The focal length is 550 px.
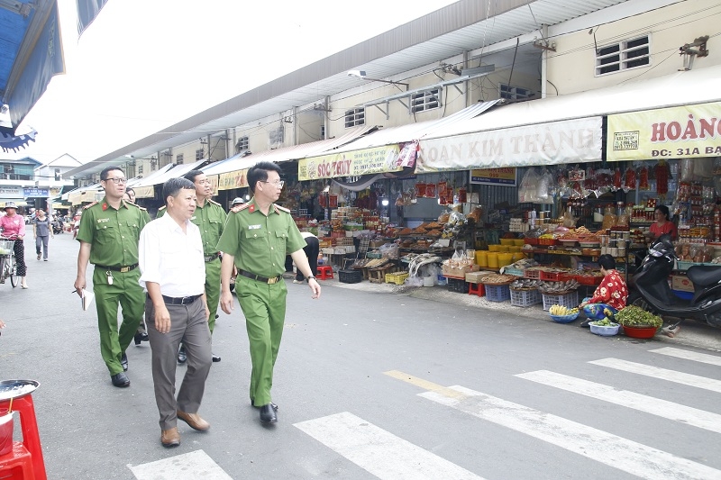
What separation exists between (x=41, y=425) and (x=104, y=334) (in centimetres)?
116

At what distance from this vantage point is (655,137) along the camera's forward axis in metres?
6.80

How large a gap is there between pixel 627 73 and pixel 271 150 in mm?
12583

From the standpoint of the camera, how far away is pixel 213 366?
6000 mm

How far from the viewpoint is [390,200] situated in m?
15.8

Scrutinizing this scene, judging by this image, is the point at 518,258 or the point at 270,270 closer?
the point at 270,270

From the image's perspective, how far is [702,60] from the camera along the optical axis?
27.7 ft

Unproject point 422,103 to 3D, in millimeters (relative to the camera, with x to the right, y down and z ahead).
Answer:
(1520, -3374, 13562)

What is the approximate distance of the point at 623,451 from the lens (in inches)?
149

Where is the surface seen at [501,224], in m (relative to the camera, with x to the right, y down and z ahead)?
(3.21, -0.35, 12.53)

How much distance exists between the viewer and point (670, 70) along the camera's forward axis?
8875mm

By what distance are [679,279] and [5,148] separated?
10.9 meters

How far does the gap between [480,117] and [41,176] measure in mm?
77557

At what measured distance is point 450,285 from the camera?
1127 centimetres

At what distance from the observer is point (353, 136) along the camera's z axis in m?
14.3

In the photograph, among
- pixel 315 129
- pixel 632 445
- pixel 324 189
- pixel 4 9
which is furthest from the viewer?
pixel 315 129

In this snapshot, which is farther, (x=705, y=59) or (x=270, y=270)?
(x=705, y=59)

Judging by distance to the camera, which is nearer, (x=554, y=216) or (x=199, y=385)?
(x=199, y=385)

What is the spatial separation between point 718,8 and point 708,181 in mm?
2735

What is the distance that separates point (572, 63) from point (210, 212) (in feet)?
24.6

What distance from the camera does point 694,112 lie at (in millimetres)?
6422

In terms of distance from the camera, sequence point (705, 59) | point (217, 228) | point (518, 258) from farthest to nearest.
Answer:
point (518, 258)
point (705, 59)
point (217, 228)

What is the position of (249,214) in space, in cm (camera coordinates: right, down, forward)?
(-93, -21, 462)
